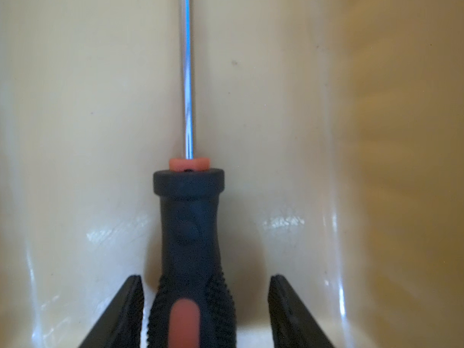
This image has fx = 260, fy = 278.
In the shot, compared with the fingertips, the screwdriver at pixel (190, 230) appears higher.
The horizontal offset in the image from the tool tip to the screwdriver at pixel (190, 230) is 0.6 centimeters to the left.
